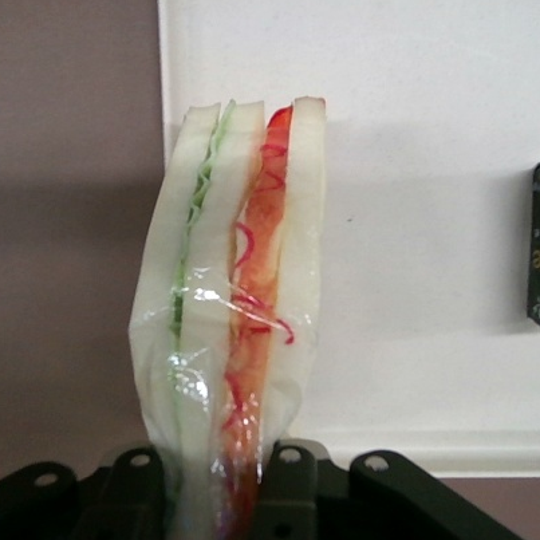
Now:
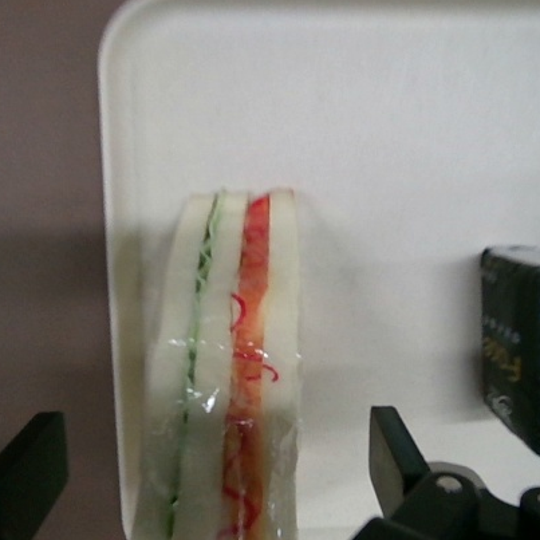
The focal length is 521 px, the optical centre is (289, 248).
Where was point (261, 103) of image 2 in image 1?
[320, 9]
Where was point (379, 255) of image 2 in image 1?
[432, 168]
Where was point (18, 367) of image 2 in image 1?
[74, 274]
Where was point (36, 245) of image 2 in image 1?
[92, 153]
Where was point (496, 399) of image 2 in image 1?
out of view
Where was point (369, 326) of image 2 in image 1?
[418, 239]
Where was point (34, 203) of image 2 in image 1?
[89, 109]
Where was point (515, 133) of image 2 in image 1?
out of view
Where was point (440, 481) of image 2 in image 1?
on the gripper
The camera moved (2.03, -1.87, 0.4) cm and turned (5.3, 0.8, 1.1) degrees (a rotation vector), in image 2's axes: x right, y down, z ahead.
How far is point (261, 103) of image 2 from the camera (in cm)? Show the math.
In image 1: (320, 9)
Lens distortion: small
Corrected for the turn = (320, 9) rotated by (-5.3, -0.8, -1.1) degrees = (308, 65)
Parallax in x = 308 - 261 = 47 px
Pixels from centre = 308 - 289 = 19 px
Depth = (focal length × move right - pixels from centre × move ahead) / parallax = (521 × 2.03 - 19 × 0.4) / 47 = (1057.63 - 7.6) / 47 = 1050.03 / 47 = 22.3 cm
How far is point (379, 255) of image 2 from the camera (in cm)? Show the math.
In image 1: (432, 168)
Lens distortion: small
Corrected for the turn = (432, 168) rotated by (-5.3, -0.8, -1.1) degrees = (422, 214)
Parallax in x = 422 - 379 = 43 px
Pixels from centre = 422 - 289 = 133 px
Depth = (focal length × move right - pixels from centre × move ahead) / parallax = (521 × 2.03 - 133 × 0.4) / 43 = (1057.63 - 53.2) / 43 = 1004.43 / 43 = 23.4 cm
